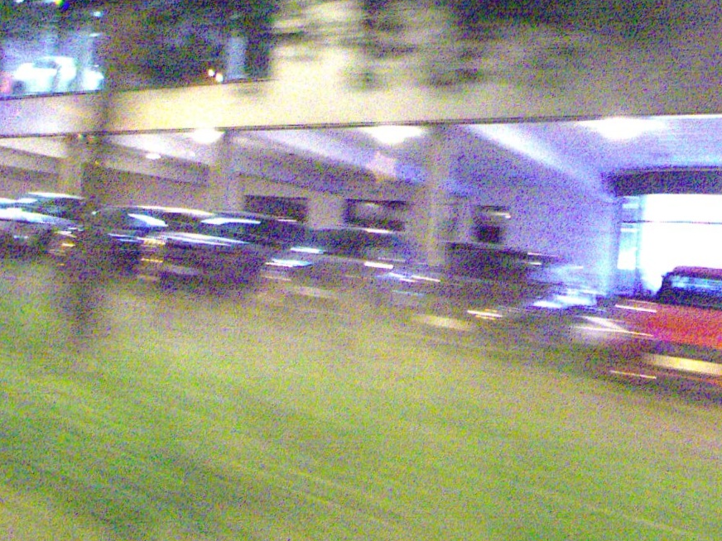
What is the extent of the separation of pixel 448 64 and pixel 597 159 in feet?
50.1

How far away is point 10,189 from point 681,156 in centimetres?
3616

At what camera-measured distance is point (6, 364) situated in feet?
19.7

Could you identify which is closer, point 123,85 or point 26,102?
point 123,85

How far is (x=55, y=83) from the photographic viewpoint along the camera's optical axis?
2341cm

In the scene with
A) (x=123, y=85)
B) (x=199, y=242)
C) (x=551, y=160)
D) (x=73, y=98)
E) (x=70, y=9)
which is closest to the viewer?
(x=123, y=85)

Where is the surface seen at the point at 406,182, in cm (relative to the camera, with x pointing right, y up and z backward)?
(153, 273, -2644)

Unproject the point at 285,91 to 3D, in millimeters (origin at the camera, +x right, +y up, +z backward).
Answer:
(-1555, 3697, -18020)

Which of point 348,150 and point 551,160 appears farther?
point 348,150

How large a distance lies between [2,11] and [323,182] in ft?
81.1

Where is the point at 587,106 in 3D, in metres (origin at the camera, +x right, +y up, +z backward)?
(3.87, 2.69, -13.51)

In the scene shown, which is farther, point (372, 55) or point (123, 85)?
point (372, 55)

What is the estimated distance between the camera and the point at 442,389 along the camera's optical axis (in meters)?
4.49

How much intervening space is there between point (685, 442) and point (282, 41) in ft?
17.3

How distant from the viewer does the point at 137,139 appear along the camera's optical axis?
24.9 meters

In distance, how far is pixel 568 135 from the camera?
18.2 m

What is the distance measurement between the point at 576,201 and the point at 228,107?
546 inches

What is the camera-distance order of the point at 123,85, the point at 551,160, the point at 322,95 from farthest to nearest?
the point at 551,160 → the point at 322,95 → the point at 123,85

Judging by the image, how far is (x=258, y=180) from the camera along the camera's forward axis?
30348 mm

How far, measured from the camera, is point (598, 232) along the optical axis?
1084 inches

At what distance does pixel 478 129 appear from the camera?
54.4ft

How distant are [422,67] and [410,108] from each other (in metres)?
8.27

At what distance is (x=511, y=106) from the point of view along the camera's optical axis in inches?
569
